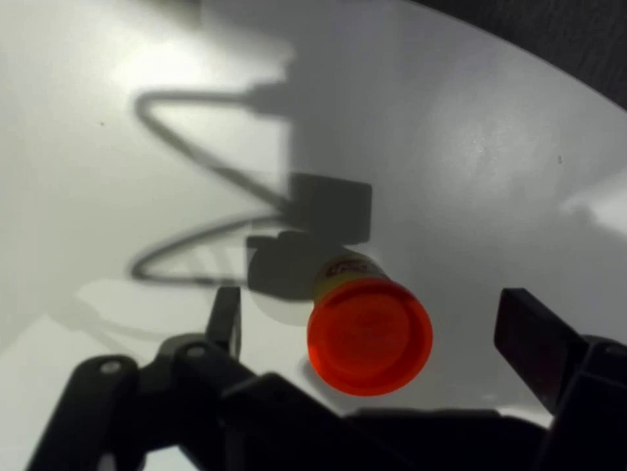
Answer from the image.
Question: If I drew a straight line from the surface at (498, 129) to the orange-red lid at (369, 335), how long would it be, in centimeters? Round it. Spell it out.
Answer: eleven centimetres

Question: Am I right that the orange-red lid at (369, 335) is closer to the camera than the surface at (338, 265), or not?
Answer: yep

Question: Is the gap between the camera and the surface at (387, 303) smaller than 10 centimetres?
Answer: nope

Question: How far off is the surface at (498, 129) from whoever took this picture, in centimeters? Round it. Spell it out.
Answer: twenty-three centimetres

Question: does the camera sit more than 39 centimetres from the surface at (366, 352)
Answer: nope

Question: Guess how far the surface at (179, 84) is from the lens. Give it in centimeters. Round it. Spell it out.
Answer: twenty-one centimetres

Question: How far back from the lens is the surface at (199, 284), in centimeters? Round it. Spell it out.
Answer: twenty-four centimetres

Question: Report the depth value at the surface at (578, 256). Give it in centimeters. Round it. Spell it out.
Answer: twenty-five centimetres

